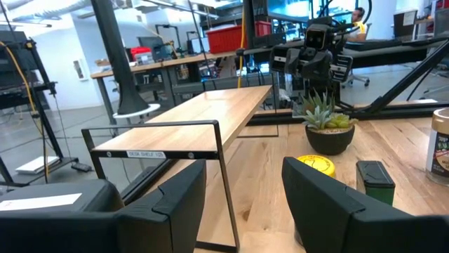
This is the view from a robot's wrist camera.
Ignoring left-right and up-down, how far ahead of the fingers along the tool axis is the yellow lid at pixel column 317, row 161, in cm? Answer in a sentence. The axial distance from the jaws to the yellow lid at pixel column 317, row 161 is 14.1 centimetres.
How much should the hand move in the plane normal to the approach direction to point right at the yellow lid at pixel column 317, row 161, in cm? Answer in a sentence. To center the yellow lid at pixel column 317, row 161 on the tool axis, the gripper moves 9.6 centimetres to the right and 7.2 centimetres down.
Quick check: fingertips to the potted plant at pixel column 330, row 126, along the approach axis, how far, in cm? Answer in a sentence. In the pointing direction, the distance still to close between the jaws and the potted plant at pixel column 330, row 126 is 35.5 centimetres.
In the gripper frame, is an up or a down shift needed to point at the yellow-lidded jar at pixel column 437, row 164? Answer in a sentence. To aim directly at the yellow-lidded jar at pixel column 437, row 164, the end effector must shift, in its own frame, down.
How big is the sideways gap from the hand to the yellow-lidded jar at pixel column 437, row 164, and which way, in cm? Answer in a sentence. Taken left-right from the claw, the yellow-lidded jar at pixel column 437, row 164 is located 32.2 centimetres to the right.
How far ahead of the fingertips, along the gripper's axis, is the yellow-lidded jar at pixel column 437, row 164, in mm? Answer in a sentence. Depth-wise, along the approach, the yellow-lidded jar at pixel column 437, row 164 lies in front of the fingers by 219 millimetres.
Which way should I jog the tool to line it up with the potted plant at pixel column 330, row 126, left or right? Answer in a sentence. To reach the potted plant at pixel column 330, row 126, the hand has to go right.
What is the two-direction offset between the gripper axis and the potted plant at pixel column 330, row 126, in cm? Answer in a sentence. To line the gripper up with the potted plant at pixel column 330, row 126 in its own frame, it should move 20.7 centimetres to the right and 10.2 centimetres down.
